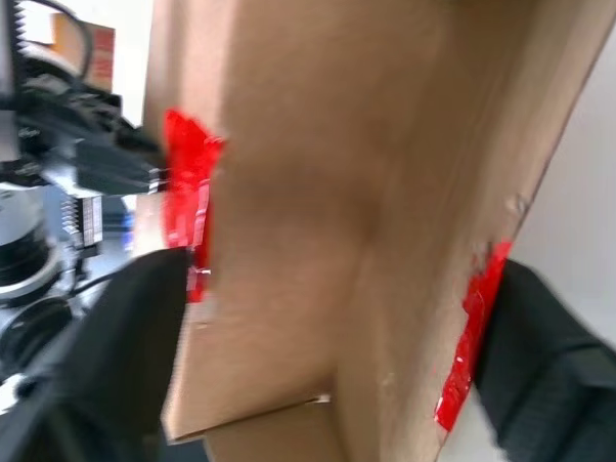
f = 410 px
the spot at pixel (472, 141) camera distance (centimeters) ... 10.3
the spot at pixel (489, 282) depth value (centimeters) ... 7.4
the spot at pixel (319, 36) / the spot at pixel (472, 141) distance (centimeters) ... 4.7
